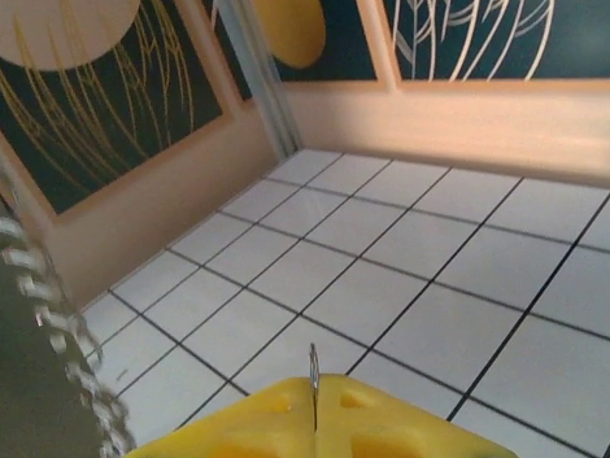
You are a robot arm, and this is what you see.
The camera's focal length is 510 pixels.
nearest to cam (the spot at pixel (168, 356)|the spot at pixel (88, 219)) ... the spot at pixel (168, 356)
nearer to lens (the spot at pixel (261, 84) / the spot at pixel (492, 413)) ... the spot at pixel (492, 413)
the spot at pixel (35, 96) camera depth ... 66.6 cm
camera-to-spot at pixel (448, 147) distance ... 70.1 cm
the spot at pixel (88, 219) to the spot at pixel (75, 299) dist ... 11.5 cm
